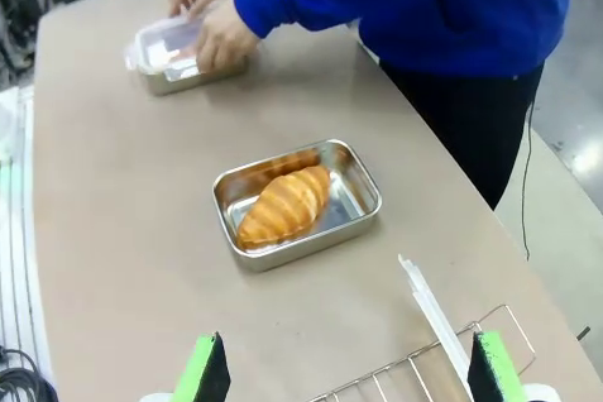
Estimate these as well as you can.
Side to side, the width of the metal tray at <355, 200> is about 0.128 meters.
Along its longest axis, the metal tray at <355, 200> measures 0.192 meters.
